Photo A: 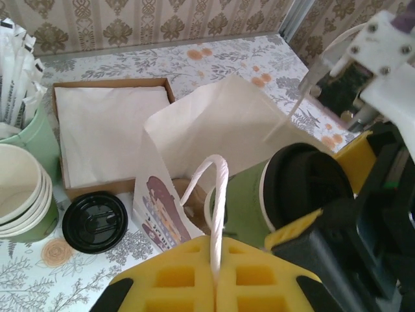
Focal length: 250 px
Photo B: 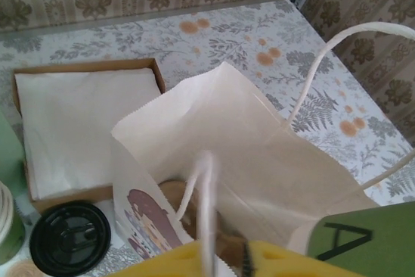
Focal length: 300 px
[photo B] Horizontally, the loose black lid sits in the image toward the left.
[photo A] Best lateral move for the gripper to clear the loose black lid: right.
